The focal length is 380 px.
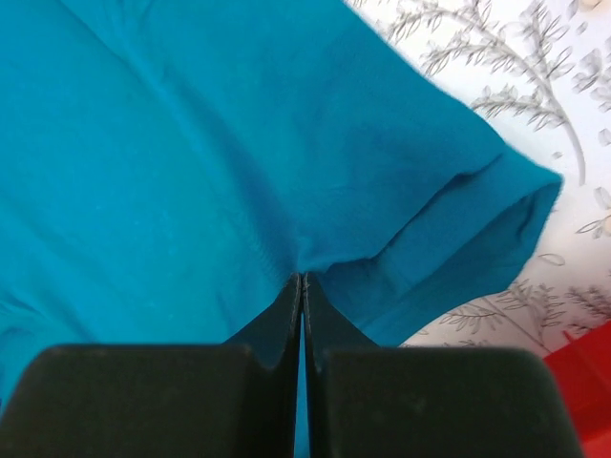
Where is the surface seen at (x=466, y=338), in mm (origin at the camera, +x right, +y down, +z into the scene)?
(88, 57, 204)

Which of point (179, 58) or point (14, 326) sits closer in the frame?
point (179, 58)

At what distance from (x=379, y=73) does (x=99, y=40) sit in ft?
0.542

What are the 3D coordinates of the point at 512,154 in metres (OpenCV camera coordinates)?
(0.096, -0.037, 0.173)

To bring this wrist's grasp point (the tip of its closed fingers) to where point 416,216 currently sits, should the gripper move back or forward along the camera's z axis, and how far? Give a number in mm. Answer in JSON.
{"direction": "forward", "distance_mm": 45}

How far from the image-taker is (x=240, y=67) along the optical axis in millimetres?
198

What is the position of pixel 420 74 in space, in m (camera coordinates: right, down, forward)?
(0.054, -0.075, 0.177)

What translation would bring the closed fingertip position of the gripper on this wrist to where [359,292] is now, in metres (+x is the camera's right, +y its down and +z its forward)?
(0.032, 0.014, 0.064)

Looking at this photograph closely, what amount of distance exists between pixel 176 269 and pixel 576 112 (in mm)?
233

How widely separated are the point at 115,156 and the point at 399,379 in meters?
0.248

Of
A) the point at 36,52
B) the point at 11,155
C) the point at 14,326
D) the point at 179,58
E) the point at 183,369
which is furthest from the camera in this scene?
the point at 14,326

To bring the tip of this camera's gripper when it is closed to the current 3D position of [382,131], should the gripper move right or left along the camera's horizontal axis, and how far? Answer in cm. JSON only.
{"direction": "right", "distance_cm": 3.9}

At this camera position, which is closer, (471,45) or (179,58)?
(471,45)

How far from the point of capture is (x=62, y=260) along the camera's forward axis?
26.7 centimetres

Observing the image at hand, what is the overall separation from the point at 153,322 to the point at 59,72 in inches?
6.75

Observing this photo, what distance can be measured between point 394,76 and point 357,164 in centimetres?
4.5

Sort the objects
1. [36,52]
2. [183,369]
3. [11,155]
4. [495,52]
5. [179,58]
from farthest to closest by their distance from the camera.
1. [11,155]
2. [36,52]
3. [179,58]
4. [495,52]
5. [183,369]

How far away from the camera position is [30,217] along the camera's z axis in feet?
0.867

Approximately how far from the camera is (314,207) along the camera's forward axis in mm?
206

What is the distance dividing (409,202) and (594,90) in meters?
0.092

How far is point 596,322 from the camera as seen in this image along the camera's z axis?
184 mm

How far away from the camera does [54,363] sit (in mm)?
33

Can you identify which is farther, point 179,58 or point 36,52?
point 36,52

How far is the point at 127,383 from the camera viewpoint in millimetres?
32

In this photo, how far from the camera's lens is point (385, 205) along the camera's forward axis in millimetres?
196

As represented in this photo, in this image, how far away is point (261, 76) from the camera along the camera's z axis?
19.7 centimetres

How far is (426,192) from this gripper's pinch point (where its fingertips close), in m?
0.083
